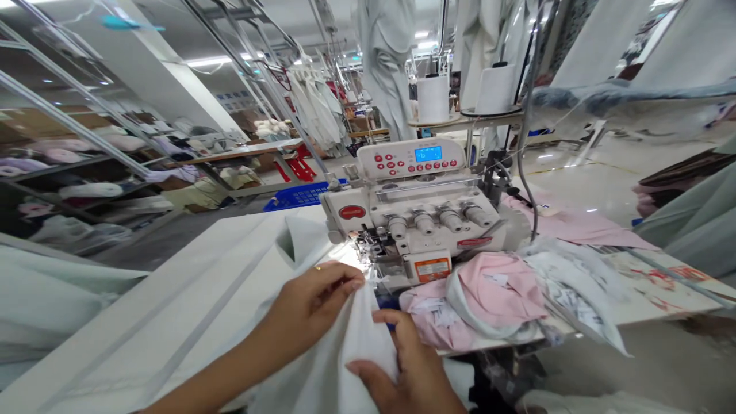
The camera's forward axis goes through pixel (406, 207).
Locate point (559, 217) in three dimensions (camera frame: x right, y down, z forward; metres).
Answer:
(0.372, 0.033, 0.446)

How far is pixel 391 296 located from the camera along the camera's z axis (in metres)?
0.323

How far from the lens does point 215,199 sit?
2.613 metres

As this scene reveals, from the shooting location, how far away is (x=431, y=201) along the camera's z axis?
0.242 meters

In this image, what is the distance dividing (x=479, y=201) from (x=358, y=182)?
16.3 centimetres

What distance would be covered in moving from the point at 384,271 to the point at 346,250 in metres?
0.074

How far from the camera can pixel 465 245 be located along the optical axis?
0.291 m

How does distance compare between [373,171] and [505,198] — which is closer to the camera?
[373,171]

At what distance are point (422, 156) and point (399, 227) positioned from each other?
147 millimetres

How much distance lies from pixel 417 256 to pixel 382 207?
0.109 m

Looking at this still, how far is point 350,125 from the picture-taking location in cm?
176.6

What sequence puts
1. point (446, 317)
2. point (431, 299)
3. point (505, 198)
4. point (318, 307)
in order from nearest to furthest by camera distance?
point (318, 307) < point (446, 317) < point (431, 299) < point (505, 198)

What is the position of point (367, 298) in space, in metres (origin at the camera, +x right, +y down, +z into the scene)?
(-0.048, 0.146, 0.222)

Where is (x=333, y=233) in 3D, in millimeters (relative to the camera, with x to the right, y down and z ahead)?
(-96, 45, 236)

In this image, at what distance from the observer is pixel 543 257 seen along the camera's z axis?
12.72 inches

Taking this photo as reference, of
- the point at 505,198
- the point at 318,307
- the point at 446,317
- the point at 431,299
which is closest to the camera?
the point at 318,307

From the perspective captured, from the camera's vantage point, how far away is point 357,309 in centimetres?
21.9

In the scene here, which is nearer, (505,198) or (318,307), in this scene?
(318,307)

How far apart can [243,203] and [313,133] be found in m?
1.729

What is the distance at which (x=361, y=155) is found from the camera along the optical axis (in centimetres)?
26.2

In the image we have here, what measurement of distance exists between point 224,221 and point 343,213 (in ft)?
2.404

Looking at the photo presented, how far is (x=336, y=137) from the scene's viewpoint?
2299 mm

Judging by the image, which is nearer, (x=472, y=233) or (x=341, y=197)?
(x=341, y=197)
